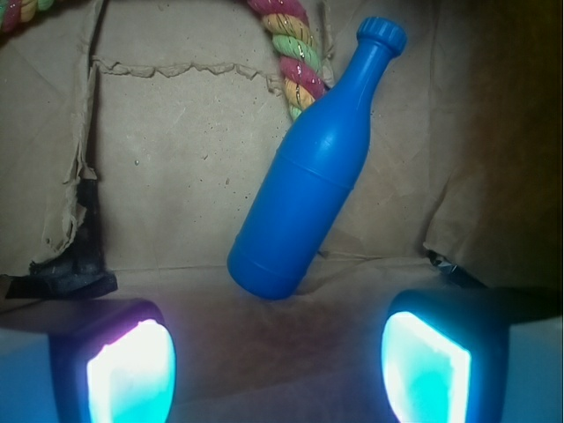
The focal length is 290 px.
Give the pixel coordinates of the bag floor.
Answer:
(175,159)

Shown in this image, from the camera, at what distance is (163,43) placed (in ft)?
0.39

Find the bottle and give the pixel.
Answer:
(315, 168)

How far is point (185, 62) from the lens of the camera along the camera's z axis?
0.12 m
